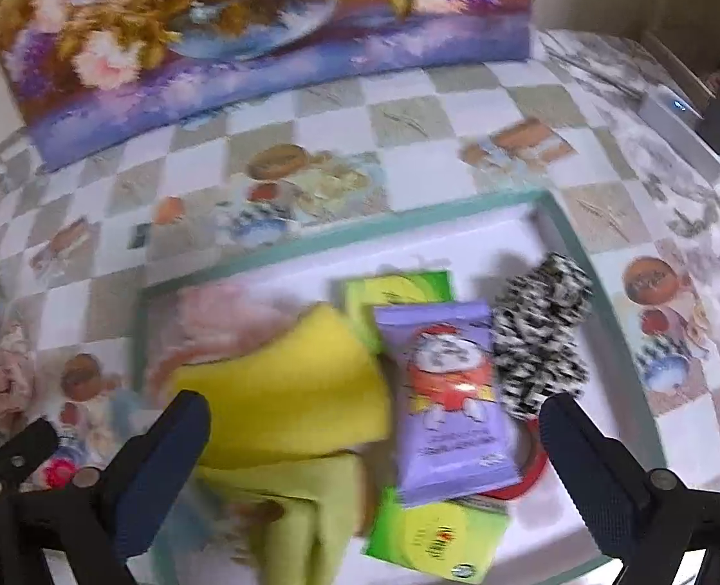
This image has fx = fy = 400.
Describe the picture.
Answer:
An open gripper is over a white tray with a green rim holding a purple packet, a black-and-white scrunchie, yellow and green cloths and green packets, on a checkered tablecloth with a floral painting behind it.
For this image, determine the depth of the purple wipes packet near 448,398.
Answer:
183mm
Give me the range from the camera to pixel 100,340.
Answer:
267mm
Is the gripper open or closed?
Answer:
The gripper is open, with its two fingers spread wide apart.
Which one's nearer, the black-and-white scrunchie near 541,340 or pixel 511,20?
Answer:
the black-and-white scrunchie near 541,340
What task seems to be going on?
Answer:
The gripper seems to be reaching into a tray of mixed small items, perhaps to pick one up or sort them.
